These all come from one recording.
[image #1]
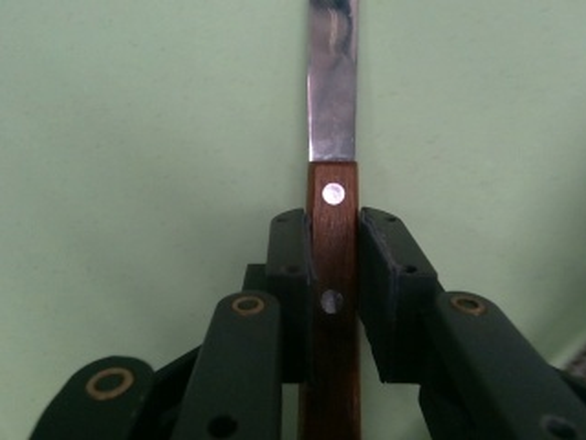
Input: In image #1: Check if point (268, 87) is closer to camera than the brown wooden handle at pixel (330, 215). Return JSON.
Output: {"answer": false}
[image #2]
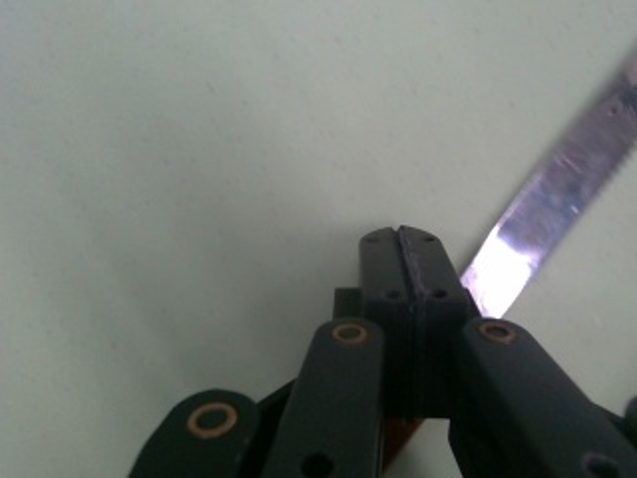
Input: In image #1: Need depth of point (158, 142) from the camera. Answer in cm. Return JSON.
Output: {"answer_cm": 12.6}
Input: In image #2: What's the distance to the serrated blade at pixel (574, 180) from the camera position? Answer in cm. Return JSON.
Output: {"answer_cm": 10.5}
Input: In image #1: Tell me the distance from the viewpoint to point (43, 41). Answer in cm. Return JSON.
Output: {"answer_cm": 13.3}
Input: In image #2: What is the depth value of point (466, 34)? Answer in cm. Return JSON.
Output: {"answer_cm": 11.0}
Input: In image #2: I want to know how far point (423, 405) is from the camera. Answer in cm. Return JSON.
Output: {"answer_cm": 7.8}
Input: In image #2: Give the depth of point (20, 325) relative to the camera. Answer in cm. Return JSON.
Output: {"answer_cm": 12.4}
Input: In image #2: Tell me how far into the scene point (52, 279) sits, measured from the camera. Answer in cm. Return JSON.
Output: {"answer_cm": 12.3}
